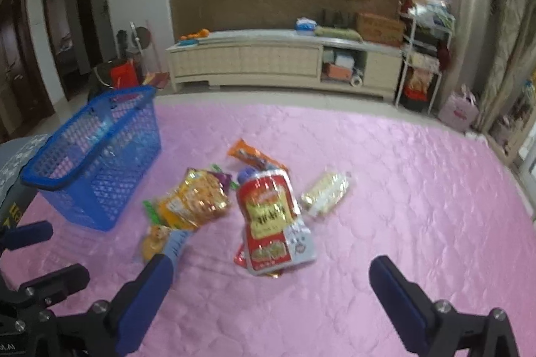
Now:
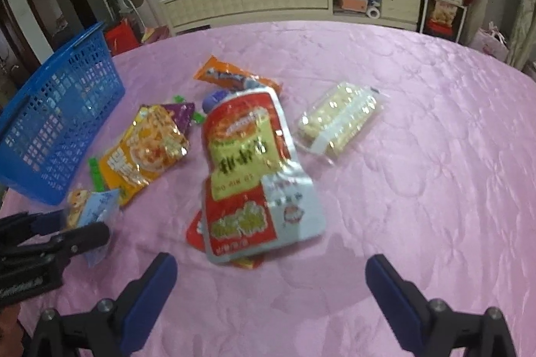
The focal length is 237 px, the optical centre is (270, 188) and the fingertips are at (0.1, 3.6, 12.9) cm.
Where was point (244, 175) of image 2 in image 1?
[272, 226]
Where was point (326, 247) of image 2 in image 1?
[317, 266]
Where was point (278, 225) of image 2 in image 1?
[292, 254]
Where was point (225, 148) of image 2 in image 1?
[259, 208]
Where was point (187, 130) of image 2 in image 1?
[227, 193]
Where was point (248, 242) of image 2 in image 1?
[275, 262]
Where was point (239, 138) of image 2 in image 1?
[267, 203]
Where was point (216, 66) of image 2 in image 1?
[245, 149]
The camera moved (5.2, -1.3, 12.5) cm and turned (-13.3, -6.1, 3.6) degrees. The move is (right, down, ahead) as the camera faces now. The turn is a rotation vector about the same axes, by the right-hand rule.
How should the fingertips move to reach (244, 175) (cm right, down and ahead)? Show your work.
Match in image 1: (272, 226)
Lens distortion: small
Corrected for the turn = (272, 226) rotated by (13.3, 6.1, -3.6) degrees = (298, 170)
Disparity in x = 298 - 244 = 54 px
Pixels from centre = 298 - 270 = 28 px
Depth = (focal length * move right - pixels from centre * move ahead) / disparity = (237 * 5.2 - 28 * 12.5) / 54 = (1232.4 - 350) / 54 = 882.4 / 54 = 16.3 cm
Right of the camera = (x - centre x) * depth / focal length = (244 - 270) * 16.3 / 237 = -1.8 cm
Down from the camera = (y - centre y) * depth / focal length = (175 - 188) * 16.3 / 237 = -0.9 cm
From the fingertips = (right, down, depth) - fingertips = (-1.8, -0.9, 16.3) - (0.1, 3.6, 12.9) = (-1.9, -4.5, 3.4) cm
Between the fingers? no
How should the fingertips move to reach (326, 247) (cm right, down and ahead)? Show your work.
Match in image 1: (317, 266)
Lens distortion: too large to triangulate
Depth by eye ≈ 15.0 cm
Right of the camera ≈ 3.7 cm
Down from the camera ≈ 3.9 cm
From the fingertips = (right, down, depth) - fingertips = (3.7, 3.9, 15.0) - (0.1, 3.6, 12.9) = (3.6, 0.3, 2.1) cm
Between the fingers? no
